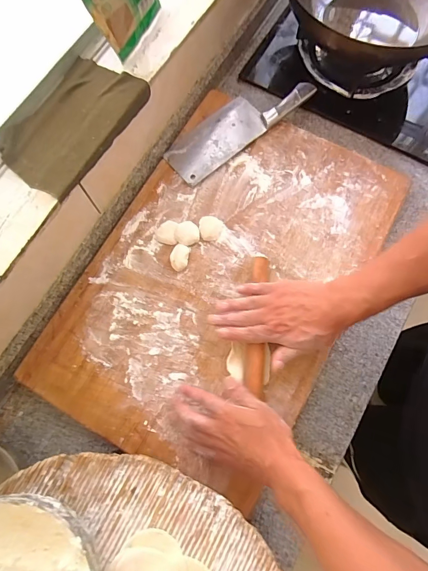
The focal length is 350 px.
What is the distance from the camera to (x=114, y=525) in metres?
0.384

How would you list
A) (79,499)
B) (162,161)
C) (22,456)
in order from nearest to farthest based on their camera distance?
(79,499), (22,456), (162,161)

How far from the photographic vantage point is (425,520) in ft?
1.585

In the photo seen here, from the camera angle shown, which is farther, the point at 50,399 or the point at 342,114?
the point at 342,114

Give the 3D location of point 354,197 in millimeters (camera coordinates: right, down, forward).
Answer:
(231, -146, 580)

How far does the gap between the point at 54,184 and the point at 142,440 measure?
368 millimetres

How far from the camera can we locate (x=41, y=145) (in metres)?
0.473

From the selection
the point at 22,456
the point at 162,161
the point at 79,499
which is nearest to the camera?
the point at 79,499

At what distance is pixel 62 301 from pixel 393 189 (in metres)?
0.565

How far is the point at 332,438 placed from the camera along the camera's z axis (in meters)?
0.509

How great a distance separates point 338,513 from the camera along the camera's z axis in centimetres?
35.1

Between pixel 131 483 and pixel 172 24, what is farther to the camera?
pixel 172 24

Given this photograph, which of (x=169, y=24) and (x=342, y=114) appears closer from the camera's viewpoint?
(x=169, y=24)

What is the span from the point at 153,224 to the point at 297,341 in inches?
11.69

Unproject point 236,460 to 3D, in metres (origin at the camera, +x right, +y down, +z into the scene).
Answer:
(0.028, 0.219, 0.440)

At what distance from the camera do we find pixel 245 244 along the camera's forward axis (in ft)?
1.855

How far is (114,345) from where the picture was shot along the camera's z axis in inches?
20.84

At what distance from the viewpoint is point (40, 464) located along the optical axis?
0.403 m

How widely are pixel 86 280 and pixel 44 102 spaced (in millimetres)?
257

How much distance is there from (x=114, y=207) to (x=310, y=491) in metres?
0.479

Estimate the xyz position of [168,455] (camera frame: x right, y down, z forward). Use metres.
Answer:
(-0.064, 0.236, 0.488)

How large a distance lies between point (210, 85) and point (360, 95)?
0.895 ft

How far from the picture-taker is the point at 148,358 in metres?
0.523
